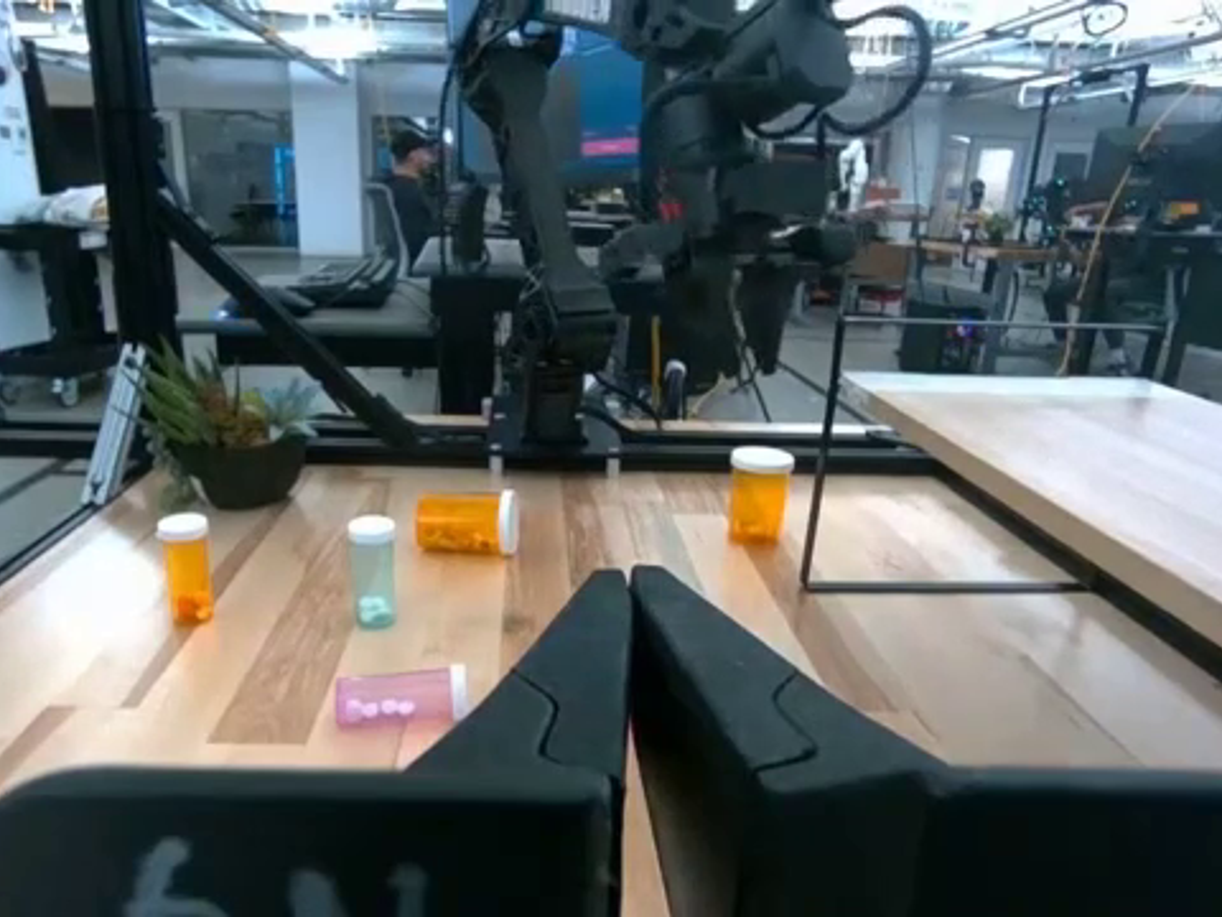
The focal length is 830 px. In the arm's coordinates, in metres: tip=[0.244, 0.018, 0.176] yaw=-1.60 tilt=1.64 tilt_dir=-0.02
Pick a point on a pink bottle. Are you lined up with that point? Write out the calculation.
Pink bottle: pixel (418, 696)
Going straight down, the gripper lands: below the picture
Offset right in the picture ≈ -0.078 m
Offset up in the picture ≈ 0.275 m
Picture right, in the arm's axes = (cos(yaw), sin(yaw)) = (cos(-1.60), sin(-1.60)) = (-0.029, -1.000)
Picture up, in the arm's axes = (-sin(yaw), cos(yaw)) = (1.000, -0.029)
Move = offset right * picture right + offset up * picture up = -0.078 * (-0.029, -1.000) + 0.275 * (1.000, -0.029) = (0.277, 0.070) m
New position = tip + move = (0.244, 0.018) + (0.277, 0.070) = (0.521, 0.088) m
Length of the move = sqrt(0.277^2 + 0.070^2) = 0.286 m
Lined up (within 0.02 m)? 0.286 >= 0.02, so no
